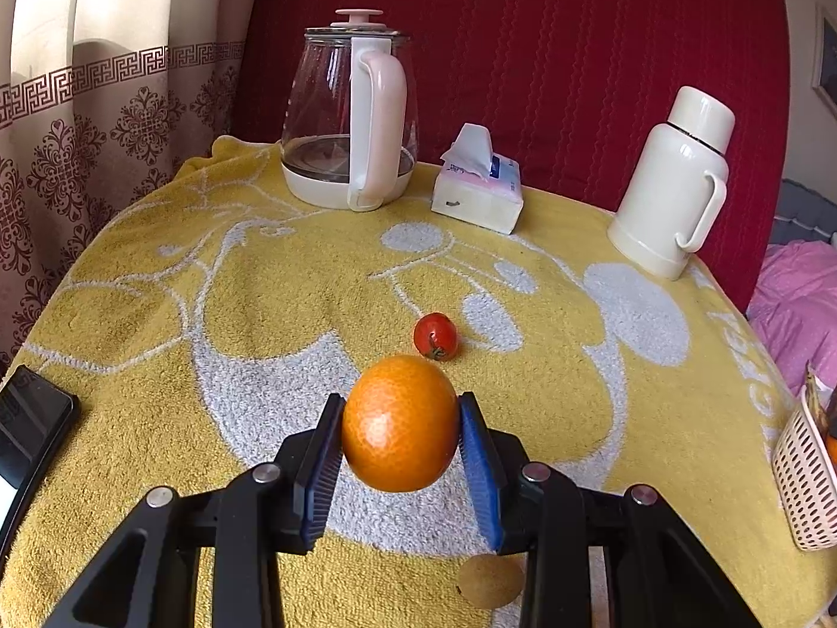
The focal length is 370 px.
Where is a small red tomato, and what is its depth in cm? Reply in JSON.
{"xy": [435, 336], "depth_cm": 22.1}
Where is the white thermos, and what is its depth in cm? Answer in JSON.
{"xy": [673, 184], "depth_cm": 32.6}
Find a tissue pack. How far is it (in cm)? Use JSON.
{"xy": [478, 184], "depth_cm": 35.6}
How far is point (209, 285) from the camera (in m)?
0.24
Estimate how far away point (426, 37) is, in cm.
71.9
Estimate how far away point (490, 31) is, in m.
0.69
